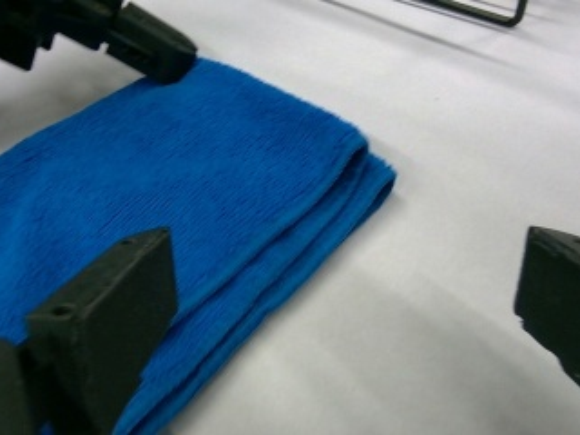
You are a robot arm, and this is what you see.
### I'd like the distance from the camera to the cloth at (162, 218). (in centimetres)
Around 15.8 centimetres.

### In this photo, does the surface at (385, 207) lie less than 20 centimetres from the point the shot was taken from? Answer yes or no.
yes

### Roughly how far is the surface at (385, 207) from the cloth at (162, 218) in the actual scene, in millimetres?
Best guess: 88 millimetres.

